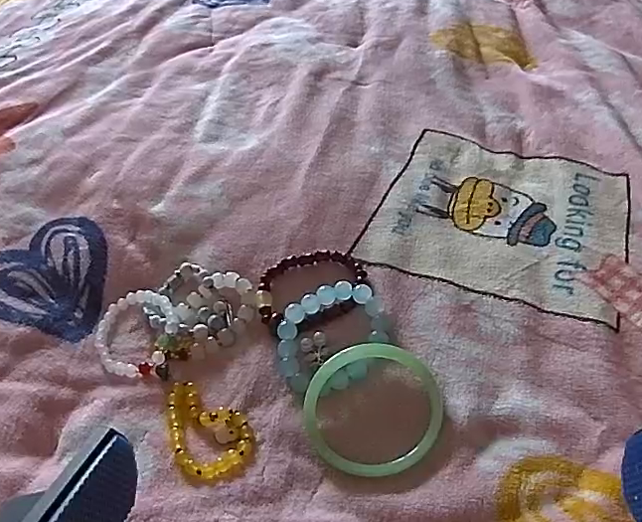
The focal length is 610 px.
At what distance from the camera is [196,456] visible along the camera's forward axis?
1.050 ft

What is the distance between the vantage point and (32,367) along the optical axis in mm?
365

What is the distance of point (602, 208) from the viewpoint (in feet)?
1.435

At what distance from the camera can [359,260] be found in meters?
0.408

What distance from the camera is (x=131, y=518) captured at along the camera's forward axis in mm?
286

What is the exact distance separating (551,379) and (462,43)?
460 mm

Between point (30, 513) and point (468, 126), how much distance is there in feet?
1.667

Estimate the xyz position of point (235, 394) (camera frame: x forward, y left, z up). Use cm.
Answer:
(35.2, 5.1, -7.8)

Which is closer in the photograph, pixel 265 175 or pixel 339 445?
pixel 339 445

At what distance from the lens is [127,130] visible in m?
0.552

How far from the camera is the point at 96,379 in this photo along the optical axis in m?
0.362

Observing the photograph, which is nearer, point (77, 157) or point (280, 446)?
point (280, 446)

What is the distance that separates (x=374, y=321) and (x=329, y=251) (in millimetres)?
63

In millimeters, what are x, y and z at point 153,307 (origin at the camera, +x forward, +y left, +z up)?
(402, 113, -31)

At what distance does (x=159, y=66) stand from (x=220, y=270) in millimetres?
369

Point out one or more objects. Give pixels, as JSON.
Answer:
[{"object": "green bangle", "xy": [377, 422]}]

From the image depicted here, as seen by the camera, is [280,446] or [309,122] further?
[309,122]

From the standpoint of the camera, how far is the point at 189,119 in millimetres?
565
